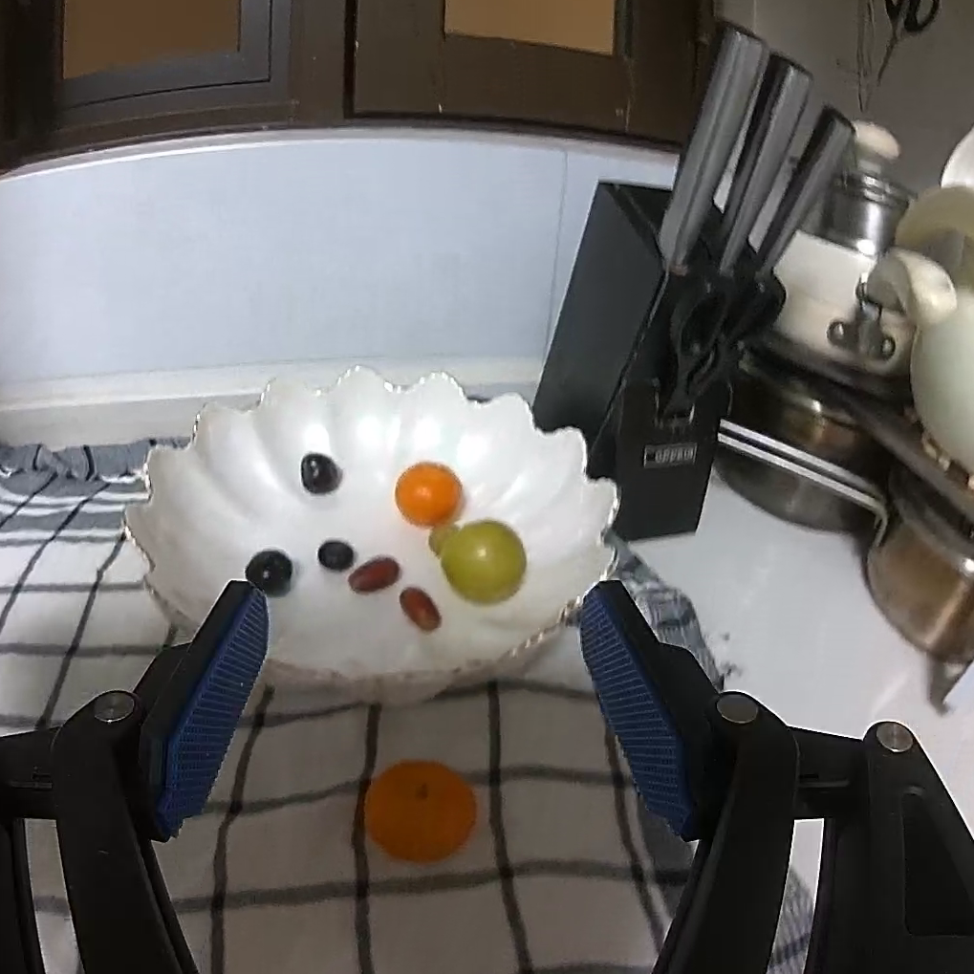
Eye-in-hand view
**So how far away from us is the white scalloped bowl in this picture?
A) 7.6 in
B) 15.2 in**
B) 15.2 in

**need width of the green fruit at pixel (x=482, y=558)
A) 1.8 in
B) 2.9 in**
A) 1.8 in

